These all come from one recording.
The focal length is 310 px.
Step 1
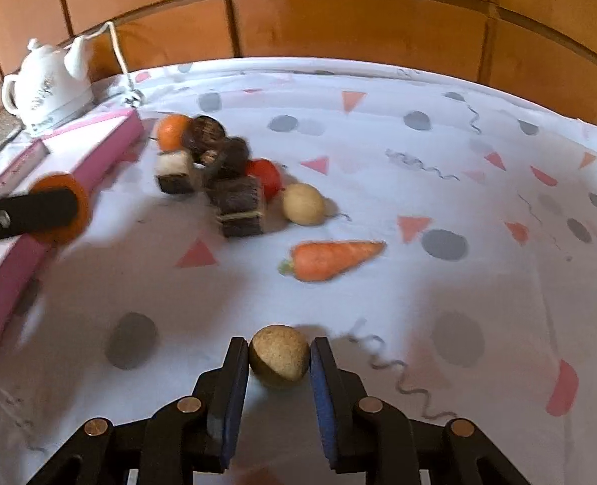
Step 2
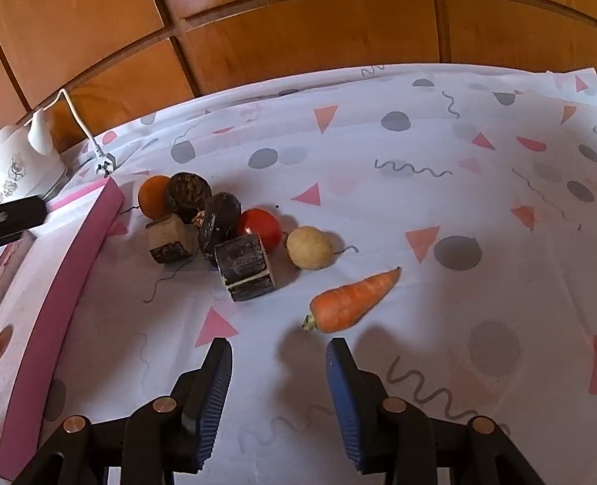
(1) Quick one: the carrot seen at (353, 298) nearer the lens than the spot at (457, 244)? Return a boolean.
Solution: True
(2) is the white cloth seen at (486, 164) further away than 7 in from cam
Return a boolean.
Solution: True
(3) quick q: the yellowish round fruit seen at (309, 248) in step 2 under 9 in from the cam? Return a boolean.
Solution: True
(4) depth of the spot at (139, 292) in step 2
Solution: Close to 7.7 in.
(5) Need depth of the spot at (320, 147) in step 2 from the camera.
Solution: The camera is 11.3 in from the spot at (320, 147) in step 2.
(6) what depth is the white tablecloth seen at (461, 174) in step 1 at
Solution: I'd say 9.4 in.
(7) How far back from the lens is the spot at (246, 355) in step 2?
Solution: It's about 5.9 in away.
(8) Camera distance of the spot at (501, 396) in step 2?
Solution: Around 4.2 in.
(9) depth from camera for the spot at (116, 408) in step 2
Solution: 5.2 in from the camera.
